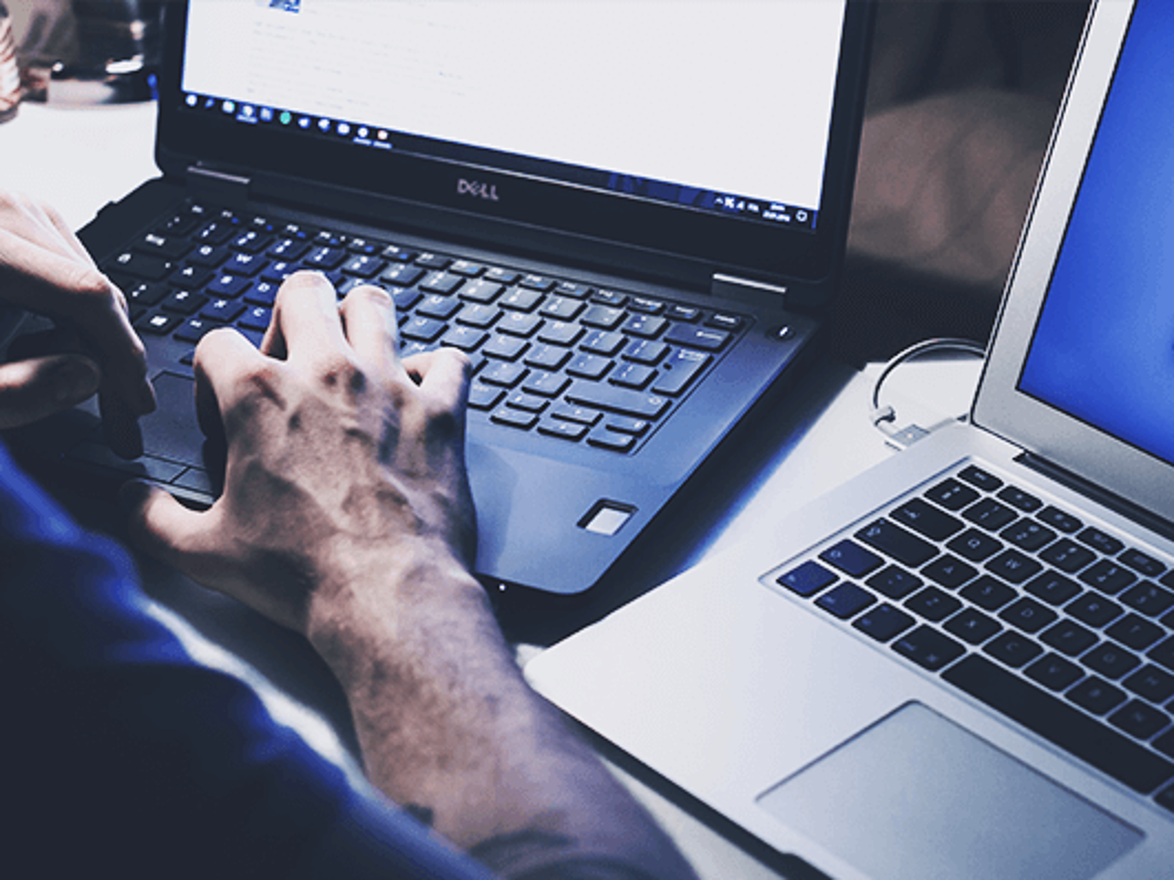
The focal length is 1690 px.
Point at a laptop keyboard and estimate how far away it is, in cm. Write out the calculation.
Pixel: (438, 306)
Edges: (120, 253), (699, 376)
Size in pixels = sqrt((699 - 120)**2 + (376 - 253)**2) = 592 px
True size ~ 26.0 cm
Distance from the camera = focal length * true size / size in pixels = 1690 * 26.0 / 592 = 74.2 cm
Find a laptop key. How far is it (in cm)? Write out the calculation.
Pixel: (617, 401)
Edges: (569, 392), (666, 407)
Size in pixels = sqrt((666 - 569)**2 + (407 - 392)**2) = 98 px
True size ~ 4.0 cm
Distance from the camera = focal length * true size / size in pixels = 1690 * 4.0 / 98 = 69.0 cm
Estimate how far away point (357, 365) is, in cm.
64.7
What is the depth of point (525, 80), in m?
0.775
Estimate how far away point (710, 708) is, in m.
0.564
